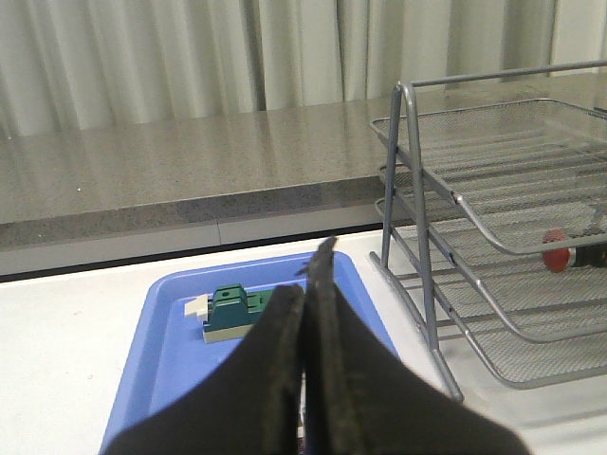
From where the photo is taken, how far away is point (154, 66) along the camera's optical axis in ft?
3.860

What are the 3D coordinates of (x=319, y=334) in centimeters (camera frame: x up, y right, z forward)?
(-2.6, 0.3, 9.3)

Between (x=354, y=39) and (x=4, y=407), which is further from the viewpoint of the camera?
(x=354, y=39)

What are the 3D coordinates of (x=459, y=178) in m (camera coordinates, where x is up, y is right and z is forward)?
(0.031, 0.175, 0.525)

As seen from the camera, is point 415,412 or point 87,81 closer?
point 415,412

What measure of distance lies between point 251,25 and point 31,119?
60.1 cm

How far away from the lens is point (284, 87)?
124.4 cm

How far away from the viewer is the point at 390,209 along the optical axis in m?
0.568

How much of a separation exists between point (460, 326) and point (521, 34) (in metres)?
1.126

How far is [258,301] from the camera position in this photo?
21.22 inches

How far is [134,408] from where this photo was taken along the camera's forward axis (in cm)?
42.5

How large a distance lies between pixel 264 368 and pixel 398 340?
0.461m

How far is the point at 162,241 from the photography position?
0.720m

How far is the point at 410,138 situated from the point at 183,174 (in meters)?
0.477

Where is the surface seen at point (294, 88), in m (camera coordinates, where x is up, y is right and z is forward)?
(0.318, -0.026, 1.257)

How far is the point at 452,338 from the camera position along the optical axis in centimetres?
50.3

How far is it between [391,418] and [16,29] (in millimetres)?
1319

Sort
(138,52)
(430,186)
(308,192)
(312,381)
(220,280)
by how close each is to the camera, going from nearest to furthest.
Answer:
1. (312,381)
2. (430,186)
3. (220,280)
4. (308,192)
5. (138,52)

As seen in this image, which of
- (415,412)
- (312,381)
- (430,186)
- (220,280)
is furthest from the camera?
(220,280)

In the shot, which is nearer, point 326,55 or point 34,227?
point 34,227

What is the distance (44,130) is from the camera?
1199 millimetres

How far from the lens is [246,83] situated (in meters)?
1.202

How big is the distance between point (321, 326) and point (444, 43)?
127.3cm
